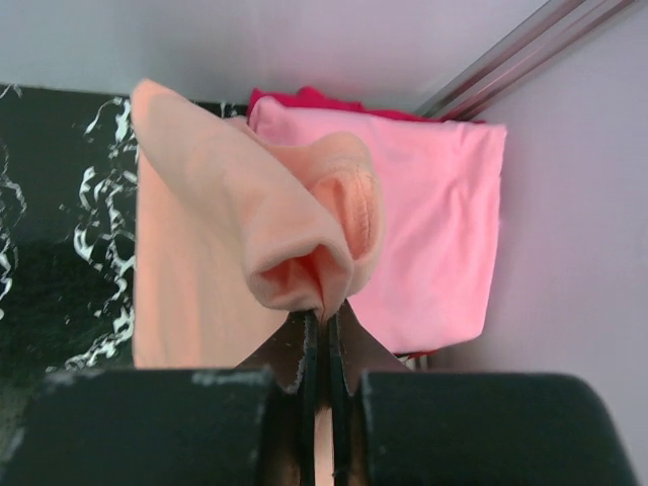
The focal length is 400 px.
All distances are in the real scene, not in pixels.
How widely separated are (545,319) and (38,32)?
0.44 m

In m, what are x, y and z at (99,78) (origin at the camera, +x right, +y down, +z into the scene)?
(-0.191, -0.141, 0.327)

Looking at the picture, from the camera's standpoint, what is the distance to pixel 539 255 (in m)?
0.33

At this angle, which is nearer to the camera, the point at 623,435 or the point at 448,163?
the point at 623,435

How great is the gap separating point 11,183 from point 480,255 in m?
0.40

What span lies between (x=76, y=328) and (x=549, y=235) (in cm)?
38.9

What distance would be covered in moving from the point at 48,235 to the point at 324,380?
1.072 ft

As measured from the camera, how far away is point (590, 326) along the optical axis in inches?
11.38

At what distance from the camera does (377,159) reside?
0.34 m

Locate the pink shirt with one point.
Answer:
[435,223]

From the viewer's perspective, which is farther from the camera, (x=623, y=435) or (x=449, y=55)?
(x=449, y=55)

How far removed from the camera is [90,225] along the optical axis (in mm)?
331

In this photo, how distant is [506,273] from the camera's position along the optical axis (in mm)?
362

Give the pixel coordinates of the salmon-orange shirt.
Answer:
(212, 244)

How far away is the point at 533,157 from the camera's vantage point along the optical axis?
0.33 metres

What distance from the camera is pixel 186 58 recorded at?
31.0cm

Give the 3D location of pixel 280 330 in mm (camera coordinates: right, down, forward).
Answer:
(-12, 21, 102)

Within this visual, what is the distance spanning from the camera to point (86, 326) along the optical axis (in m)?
0.32

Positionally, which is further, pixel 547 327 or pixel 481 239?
pixel 481 239
